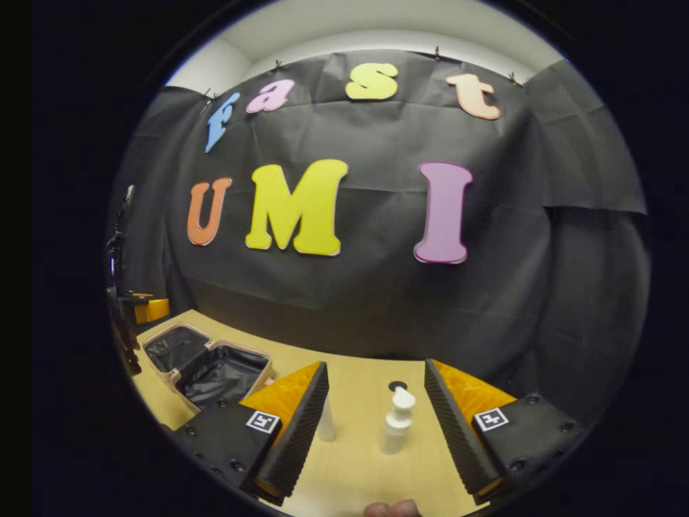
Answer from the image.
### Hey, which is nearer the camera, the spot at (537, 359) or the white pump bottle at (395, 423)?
Should be the white pump bottle at (395, 423).

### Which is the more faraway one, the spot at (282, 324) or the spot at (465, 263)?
That's the spot at (282, 324).

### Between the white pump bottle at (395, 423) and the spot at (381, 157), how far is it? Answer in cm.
Around 72.0 centimetres, point to point.

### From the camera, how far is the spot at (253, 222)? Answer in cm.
I'd estimate 72.5 centimetres.

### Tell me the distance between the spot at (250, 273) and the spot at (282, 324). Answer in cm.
Around 22.3 centimetres, point to point.

